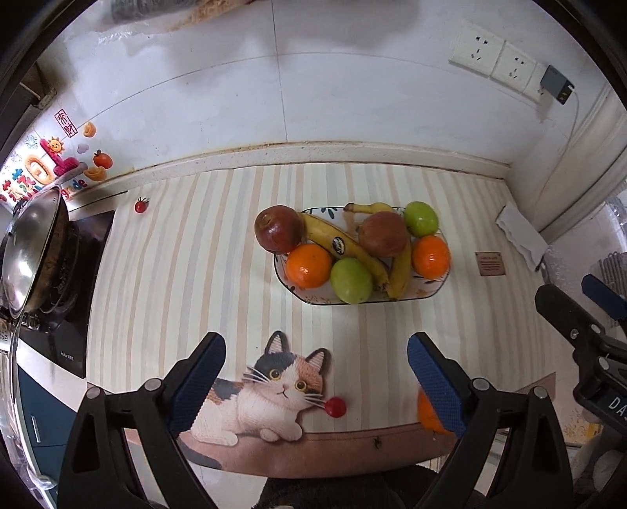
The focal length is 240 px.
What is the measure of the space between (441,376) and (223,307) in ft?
1.09

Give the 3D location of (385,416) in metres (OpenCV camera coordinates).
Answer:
(0.101, 0.214, 0.285)

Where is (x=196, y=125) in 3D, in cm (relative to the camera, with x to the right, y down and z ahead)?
(-22.1, -26.1, 35.3)

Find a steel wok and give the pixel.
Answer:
(31,250)

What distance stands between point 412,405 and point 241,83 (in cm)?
55.5

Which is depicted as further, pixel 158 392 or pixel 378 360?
pixel 378 360

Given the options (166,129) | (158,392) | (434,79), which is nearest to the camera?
(158,392)

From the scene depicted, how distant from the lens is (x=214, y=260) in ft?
1.24

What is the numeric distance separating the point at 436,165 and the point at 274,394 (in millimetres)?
539

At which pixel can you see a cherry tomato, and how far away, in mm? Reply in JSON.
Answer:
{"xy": [335, 407], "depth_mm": 276}

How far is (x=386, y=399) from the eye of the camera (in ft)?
0.97

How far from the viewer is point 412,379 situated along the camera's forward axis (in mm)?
304

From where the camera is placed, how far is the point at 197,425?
27.6 centimetres

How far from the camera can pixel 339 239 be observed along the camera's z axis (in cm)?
33.7

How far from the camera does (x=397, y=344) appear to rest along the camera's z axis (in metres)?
0.33

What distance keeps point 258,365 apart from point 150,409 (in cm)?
28.3

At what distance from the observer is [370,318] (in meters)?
0.34

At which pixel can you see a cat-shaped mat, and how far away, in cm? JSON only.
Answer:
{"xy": [270, 391], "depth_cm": 30.1}

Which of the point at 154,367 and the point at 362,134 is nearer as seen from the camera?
the point at 154,367

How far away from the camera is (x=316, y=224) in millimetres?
341
